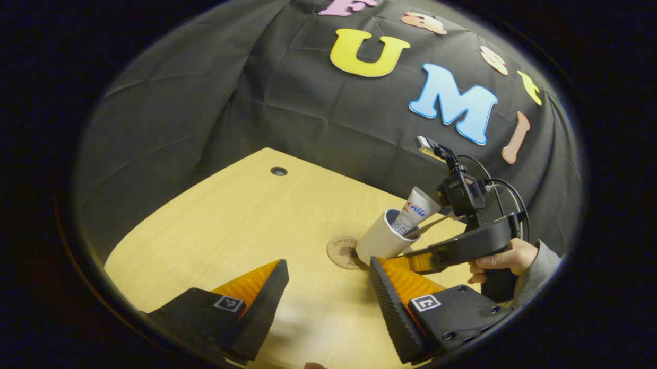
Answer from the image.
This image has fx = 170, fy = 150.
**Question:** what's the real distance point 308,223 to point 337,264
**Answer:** 14.0 centimeters.

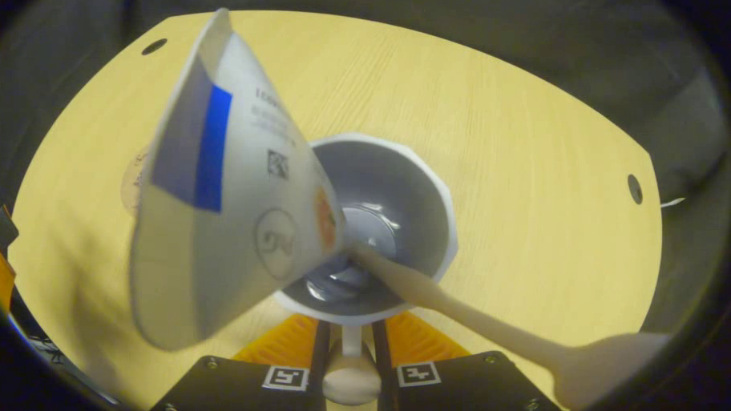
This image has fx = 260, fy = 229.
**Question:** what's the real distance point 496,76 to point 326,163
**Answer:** 29.0 centimeters.

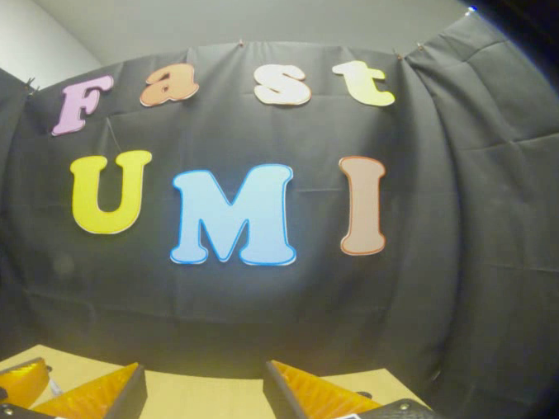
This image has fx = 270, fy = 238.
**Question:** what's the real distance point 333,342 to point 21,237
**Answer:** 119.4 centimeters.

